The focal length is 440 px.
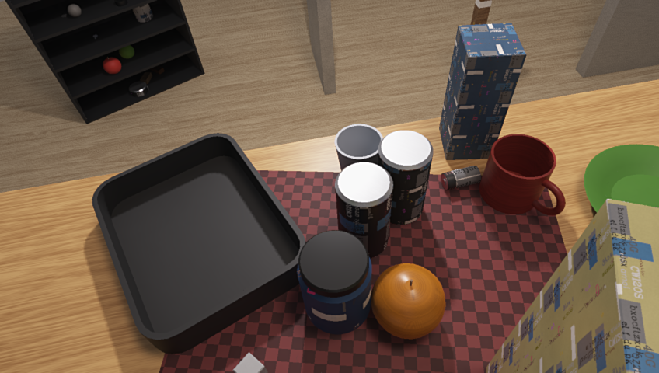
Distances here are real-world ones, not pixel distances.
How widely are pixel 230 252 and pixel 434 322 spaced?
0.914 feet

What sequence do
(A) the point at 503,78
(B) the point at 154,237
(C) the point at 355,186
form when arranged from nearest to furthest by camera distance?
(C) the point at 355,186
(A) the point at 503,78
(B) the point at 154,237

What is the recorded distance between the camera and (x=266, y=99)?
2.066m

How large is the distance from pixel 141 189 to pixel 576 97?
72.7cm

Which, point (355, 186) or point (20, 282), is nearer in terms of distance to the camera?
point (355, 186)

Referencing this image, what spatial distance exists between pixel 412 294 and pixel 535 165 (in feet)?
0.945

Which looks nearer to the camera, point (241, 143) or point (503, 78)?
point (503, 78)

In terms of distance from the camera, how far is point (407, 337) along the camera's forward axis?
1.540 ft

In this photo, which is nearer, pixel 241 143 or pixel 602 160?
pixel 602 160

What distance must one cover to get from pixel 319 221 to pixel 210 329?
7.88 inches

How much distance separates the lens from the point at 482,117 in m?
0.603

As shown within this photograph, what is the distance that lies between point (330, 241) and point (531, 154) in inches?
12.94

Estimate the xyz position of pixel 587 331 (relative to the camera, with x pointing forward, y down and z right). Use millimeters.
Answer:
(234, 78, 138)

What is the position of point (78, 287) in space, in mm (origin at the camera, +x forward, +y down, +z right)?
(569, 132, -326)

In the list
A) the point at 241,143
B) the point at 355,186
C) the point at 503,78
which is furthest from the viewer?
the point at 241,143

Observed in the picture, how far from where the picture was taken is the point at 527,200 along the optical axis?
577 millimetres

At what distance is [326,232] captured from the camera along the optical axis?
1.535 ft

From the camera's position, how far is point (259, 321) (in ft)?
1.724

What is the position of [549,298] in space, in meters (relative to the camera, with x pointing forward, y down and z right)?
(0.308, 0.079, 0.155)

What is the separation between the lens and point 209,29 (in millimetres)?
2485

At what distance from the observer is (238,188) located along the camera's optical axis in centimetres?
65.5

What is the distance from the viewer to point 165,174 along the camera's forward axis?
666 mm
